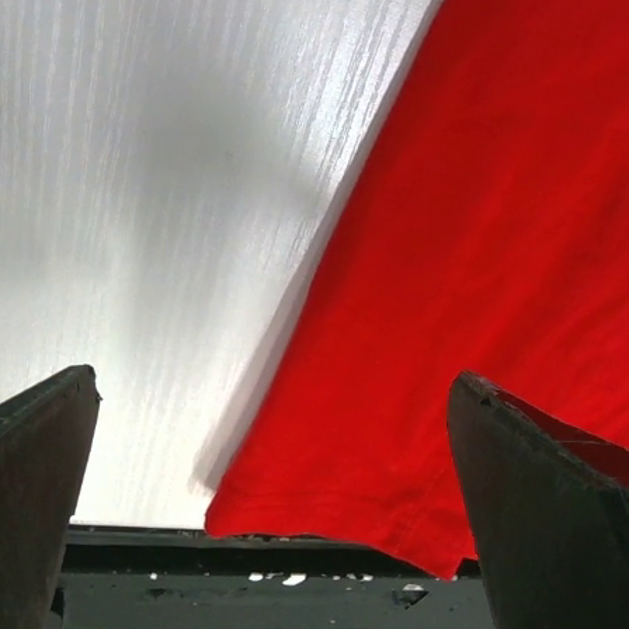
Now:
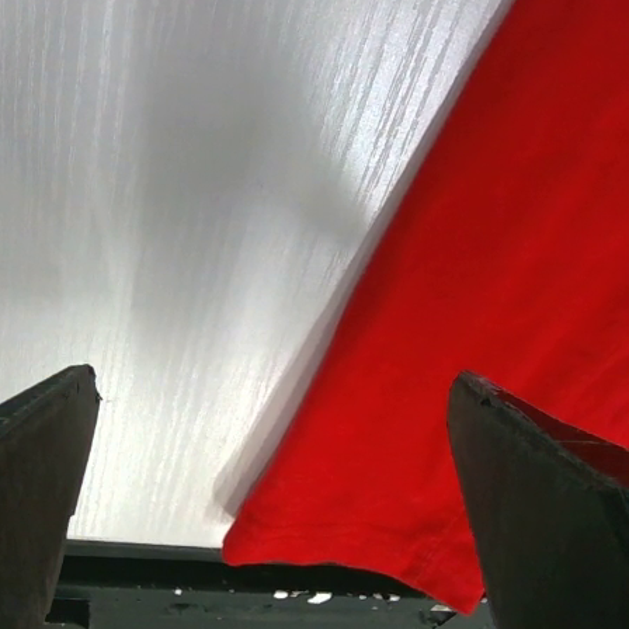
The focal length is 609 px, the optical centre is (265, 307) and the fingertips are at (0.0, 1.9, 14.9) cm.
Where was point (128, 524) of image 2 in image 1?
[104, 504]
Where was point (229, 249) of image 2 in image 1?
[202, 220]
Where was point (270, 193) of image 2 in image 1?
[239, 163]
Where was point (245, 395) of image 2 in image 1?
[219, 366]
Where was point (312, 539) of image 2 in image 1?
[292, 509]
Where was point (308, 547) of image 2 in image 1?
[287, 517]
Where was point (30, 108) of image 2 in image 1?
[7, 77]
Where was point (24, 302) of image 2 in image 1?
[1, 275]
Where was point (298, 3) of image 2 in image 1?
out of view
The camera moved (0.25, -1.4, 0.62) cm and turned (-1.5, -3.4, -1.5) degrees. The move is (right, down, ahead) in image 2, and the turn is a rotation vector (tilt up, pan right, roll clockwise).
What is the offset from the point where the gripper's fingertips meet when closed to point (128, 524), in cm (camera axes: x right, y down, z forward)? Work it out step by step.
In image 1: (104, 504)
Lens distortion: small
Corrected for the turn = (104, 504) rotated by (1.5, 3.4, 1.5) degrees = (138, 480)
Disparity in y = 480 - 524 = -44 px
Pixels from centre = 480 - 307 = 173 px
Depth = (focal length × move down - pixels from centre × move ahead) / disparity = (609 × (-1.4) - 173 × 0.62) / (-44) = (-852.6 - 107.26) / (-44) = -959.86 / (-44) = 21.8 cm
Right of the camera = (x - centre x) × depth / focal length = (128 - 265) × 21.8 / 609 = -4.9 cm
Down from the camera = (y - centre y) × depth / focal length = (524 - 307) × 21.8 / 609 = 7.8 cm
From the fingertips = (right, down, depth) - fingertips = (-4.9, 7.8, 21.8) - (0.0, 1.9, 14.9) = (-4.9, 5.9, 6.9) cm
Between the fingers? no
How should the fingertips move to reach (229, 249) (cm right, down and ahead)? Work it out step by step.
In image 1: (202, 220)
Lens distortion: small
Corrected for the turn = (202, 220) rotated by (1.5, 3.4, 1.5) degrees = (241, 203)
Disparity in y = 203 - 249 = -46 px
Pixels from centre = 203 - 307 = -104 px
Depth = (focal length × move down - pixels from centre × move ahead) / disparity = (609 × (-1.4) - (-104) × 0.62) / (-46) = (-852.6 - (-64.48)) / (-46) = -788.12 / (-46) = 17.1 cm
Right of the camera = (x - centre x) × depth / focal length = (229 - 265) × 17.1 / 609 = -1.0 cm
Down from the camera = (y - centre y) × depth / focal length = (249 - 307) × 17.1 / 609 = -1.6 cm
From the fingertips = (right, down, depth) - fingertips = (-1.0, -1.6, 17.1) - (0.0, 1.9, 14.9) = (-1.0, -3.5, 2.2) cm
Between the fingers? no
